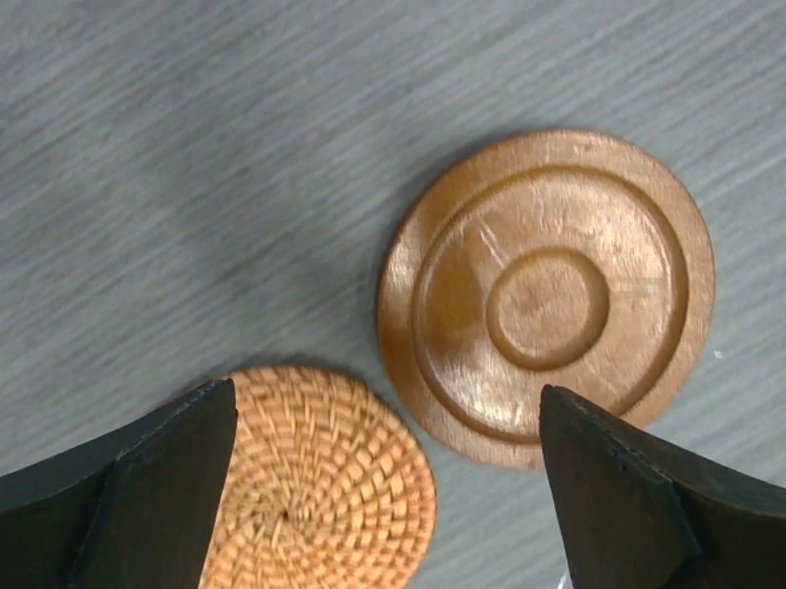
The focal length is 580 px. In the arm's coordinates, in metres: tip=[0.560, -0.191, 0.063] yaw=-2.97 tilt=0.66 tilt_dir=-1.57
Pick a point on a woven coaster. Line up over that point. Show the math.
Woven coaster: pixel (327, 507)
Where the gripper would land: (372, 352)
Gap right in the image ≈ -0.016 m
Gap up in the image ≈ -0.053 m
Image right, in the arm's axes = (cos(yaw), sin(yaw)) = (cos(-2.97), sin(-2.97)) = (-0.985, -0.171)
Image up, in the arm's axes = (-sin(yaw), cos(yaw)) = (0.171, -0.985)
Move = gap right * image right + gap up * image up = -0.016 * (-0.985, -0.171) + (-0.053) * (0.171, -0.985) = (0.007, 0.055) m
Goal = tip + move = (0.560, -0.191) + (0.007, 0.055) = (0.567, -0.136) m
Distance to move = sqrt(0.007^2 + 0.055^2) = 0.055 m
Lined up to begin with (within 0.02 m)? 0.055 >= 0.02, so no
